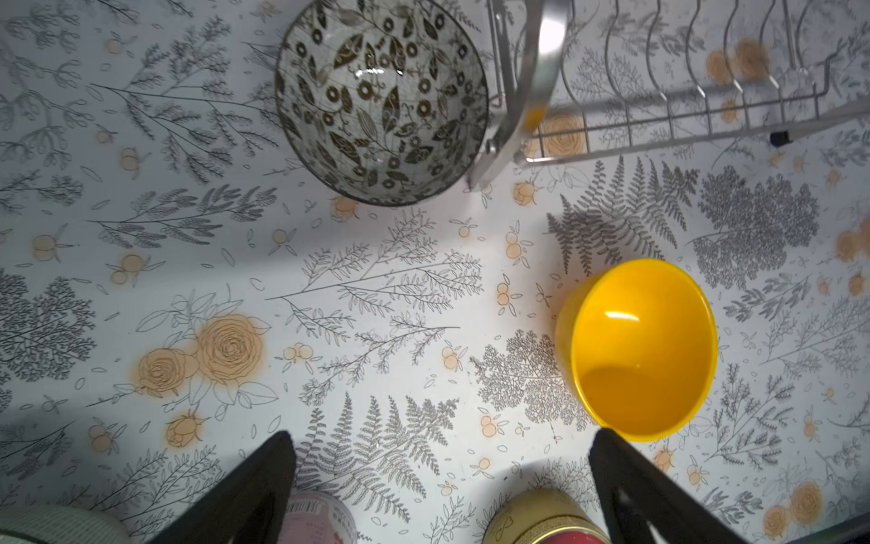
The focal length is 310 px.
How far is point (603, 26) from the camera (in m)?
0.263
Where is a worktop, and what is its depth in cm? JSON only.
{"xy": [376, 291], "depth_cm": 22.6}
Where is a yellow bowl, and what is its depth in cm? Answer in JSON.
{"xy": [640, 348], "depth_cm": 24.9}
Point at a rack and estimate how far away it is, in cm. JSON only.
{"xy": [542, 70], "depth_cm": 11.9}
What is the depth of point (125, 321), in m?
0.196
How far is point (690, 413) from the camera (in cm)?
21.2
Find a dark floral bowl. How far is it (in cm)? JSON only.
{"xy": [381, 99], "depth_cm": 21.7}
